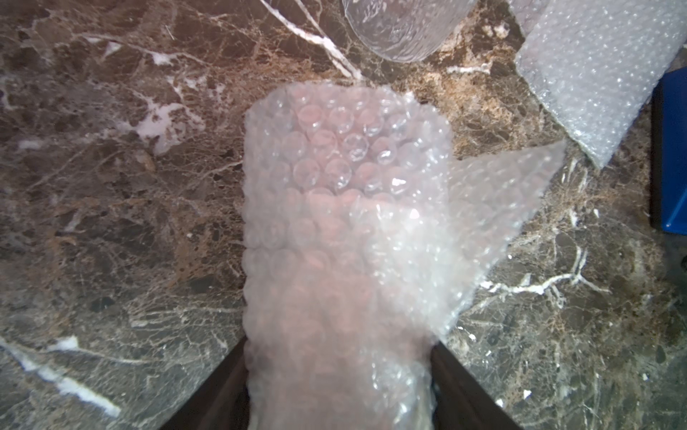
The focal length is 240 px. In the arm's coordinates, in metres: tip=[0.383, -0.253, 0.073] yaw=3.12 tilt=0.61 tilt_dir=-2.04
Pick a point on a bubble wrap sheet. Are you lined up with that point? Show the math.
Bubble wrap sheet: at (597, 52)
Going straight down, the gripper lands at: (310, 301)
Gap right in the image ≈ 0.253 m
Gap up in the image ≈ 0.189 m
Image right, in the arm's axes = (cos(yaw), sin(yaw)) = (cos(3.12), sin(3.12)) = (-1.000, 0.022)
Image up, in the arm's axes = (-sin(yaw), cos(yaw)) = (-0.022, -1.000)
Move = gap right × image right + gap up × image up = 0.253 × (-1.000, 0.022) + 0.189 × (-0.022, -1.000) = (-0.257, -0.183) m
New position = tip + move = (0.383, -0.253) + (-0.257, -0.183) = (0.126, -0.436) m
Distance to move = √((-0.257)² + (-0.183)²) = 0.315 m
Lined up (within 0.02 m)? 0.315 ≥ 0.02, so no
